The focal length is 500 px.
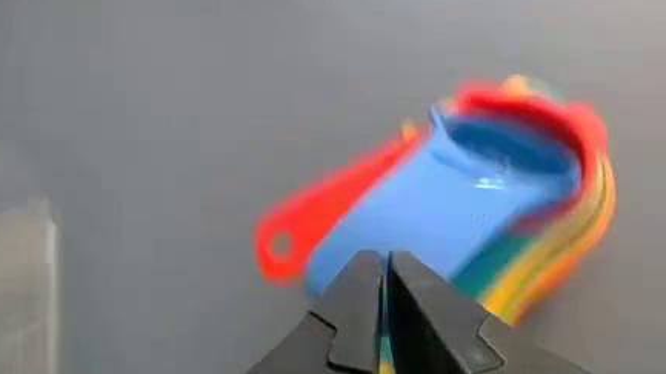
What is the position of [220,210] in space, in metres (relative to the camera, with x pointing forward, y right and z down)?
(0.280, -0.062, 0.013)

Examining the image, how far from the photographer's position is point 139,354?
24.1cm

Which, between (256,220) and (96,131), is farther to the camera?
(96,131)

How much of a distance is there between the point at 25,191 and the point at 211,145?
119 millimetres

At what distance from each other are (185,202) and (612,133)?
0.238 m

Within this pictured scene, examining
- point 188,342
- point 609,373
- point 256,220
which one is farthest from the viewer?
point 256,220

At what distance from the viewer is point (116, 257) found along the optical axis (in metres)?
0.274

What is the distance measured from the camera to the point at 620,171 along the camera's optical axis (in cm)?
25.1

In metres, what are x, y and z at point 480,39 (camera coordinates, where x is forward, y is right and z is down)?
(0.320, 0.095, -0.095)

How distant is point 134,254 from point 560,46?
0.278 meters

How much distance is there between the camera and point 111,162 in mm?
314

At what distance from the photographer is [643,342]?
204 mm

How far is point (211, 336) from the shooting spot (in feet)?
0.787

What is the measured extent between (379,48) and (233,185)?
0.133 metres

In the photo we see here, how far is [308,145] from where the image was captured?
295 millimetres

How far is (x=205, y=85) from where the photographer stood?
1.112 feet

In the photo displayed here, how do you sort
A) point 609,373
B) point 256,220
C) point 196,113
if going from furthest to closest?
point 196,113 → point 256,220 → point 609,373

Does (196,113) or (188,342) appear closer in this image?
(188,342)

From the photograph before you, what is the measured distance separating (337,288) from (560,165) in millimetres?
134

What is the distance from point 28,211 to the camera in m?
0.303

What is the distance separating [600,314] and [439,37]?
0.197 m

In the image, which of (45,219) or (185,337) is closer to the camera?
(185,337)

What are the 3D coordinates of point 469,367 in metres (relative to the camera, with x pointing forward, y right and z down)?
(0.059, 0.016, 0.022)
